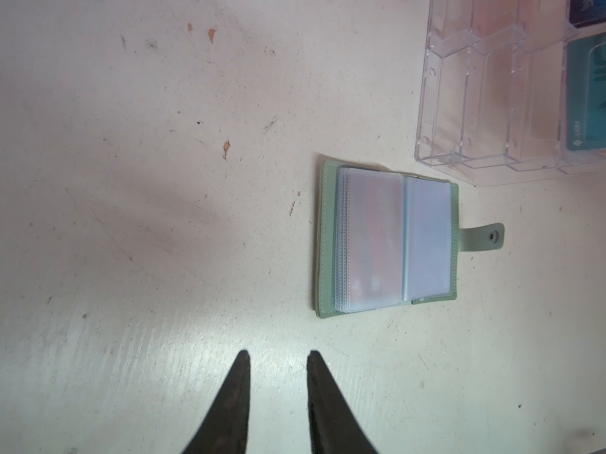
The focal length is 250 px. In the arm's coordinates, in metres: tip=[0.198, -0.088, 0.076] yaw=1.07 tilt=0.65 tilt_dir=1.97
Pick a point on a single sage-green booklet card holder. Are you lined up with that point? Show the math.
Single sage-green booklet card holder: pixel (327, 235)
Where the gripper would land if lowered straight down: (227, 315)
Gap right in the image ≈ 0.069 m
Gap up in the image ≈ 0.046 m
Image right, in the arm's axes = (cos(yaw), sin(yaw)) = (cos(1.07), sin(1.07)) = (0.480, 0.877)
Image up, in the arm's axes = (-sin(yaw), cos(yaw)) = (-0.877, 0.480)
Move = gap right × image right + gap up × image up = 0.069 × (0.480, 0.877) + 0.046 × (-0.877, 0.480) = (-0.007, 0.083) m
New position = tip + move = (0.198, -0.088) + (-0.007, 0.083) = (0.191, -0.005) m
Distance to move = √((-0.007)² + 0.083²) = 0.083 m
Lined up (within 0.02 m)? 0.083 ≥ 0.02, so no
